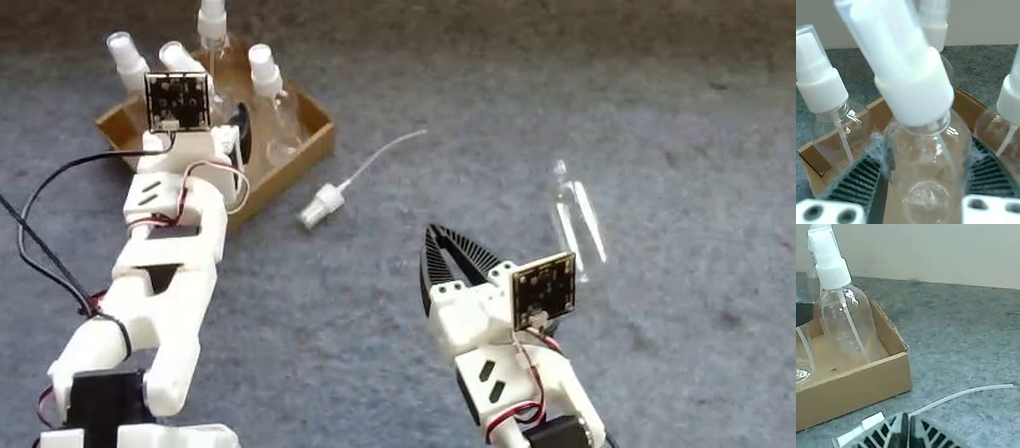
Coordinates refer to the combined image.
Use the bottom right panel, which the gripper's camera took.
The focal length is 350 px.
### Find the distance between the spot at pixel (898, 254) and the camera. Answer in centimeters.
~51.7 cm

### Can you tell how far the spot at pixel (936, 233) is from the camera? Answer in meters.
~0.473 m

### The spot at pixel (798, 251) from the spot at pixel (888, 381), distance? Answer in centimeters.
~38.6 cm

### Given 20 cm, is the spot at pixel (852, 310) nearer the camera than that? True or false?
False

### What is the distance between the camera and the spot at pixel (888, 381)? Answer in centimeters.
~30.1 cm

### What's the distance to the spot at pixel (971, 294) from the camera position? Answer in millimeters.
~461 mm

